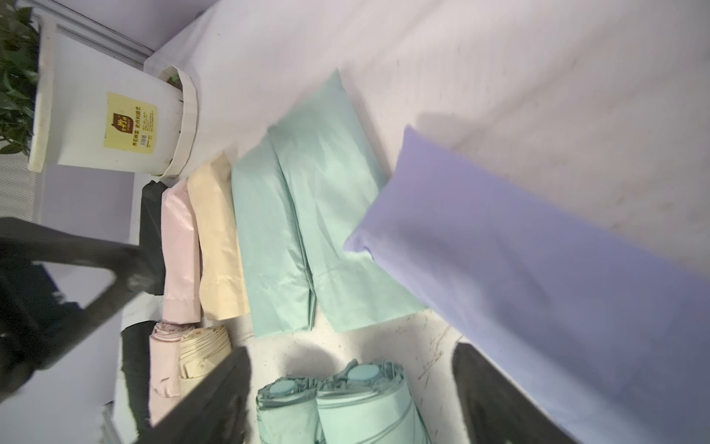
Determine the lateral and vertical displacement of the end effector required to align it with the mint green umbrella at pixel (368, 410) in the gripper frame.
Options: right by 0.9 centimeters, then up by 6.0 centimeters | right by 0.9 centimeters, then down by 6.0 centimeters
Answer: right by 0.9 centimeters, then down by 6.0 centimeters
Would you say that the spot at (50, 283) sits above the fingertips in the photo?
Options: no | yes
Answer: yes
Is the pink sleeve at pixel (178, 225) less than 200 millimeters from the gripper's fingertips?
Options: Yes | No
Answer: No
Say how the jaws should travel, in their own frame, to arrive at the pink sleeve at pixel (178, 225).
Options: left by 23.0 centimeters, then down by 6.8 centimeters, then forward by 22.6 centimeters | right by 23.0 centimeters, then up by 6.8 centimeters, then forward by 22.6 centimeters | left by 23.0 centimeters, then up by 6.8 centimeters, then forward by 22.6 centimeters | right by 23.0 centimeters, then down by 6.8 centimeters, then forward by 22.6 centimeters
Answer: left by 23.0 centimeters, then down by 6.8 centimeters, then forward by 22.6 centimeters
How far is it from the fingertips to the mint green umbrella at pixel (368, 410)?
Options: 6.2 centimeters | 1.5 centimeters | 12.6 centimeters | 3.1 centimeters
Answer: 6.2 centimeters
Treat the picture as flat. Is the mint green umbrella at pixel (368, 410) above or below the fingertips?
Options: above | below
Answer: below
